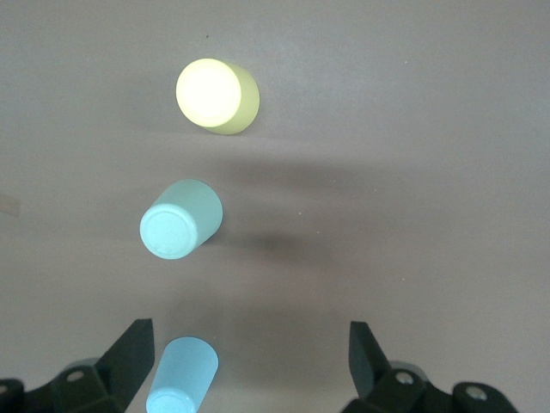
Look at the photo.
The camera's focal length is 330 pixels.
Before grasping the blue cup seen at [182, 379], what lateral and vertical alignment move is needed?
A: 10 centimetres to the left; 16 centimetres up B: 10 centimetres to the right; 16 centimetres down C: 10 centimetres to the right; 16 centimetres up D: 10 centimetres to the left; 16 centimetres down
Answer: D: 10 centimetres to the left; 16 centimetres down
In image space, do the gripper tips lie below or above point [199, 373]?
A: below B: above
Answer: B: above
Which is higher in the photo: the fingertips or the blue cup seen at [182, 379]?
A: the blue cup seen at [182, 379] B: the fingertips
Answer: B: the fingertips
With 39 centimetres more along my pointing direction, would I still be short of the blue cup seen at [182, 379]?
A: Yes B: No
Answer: B: No
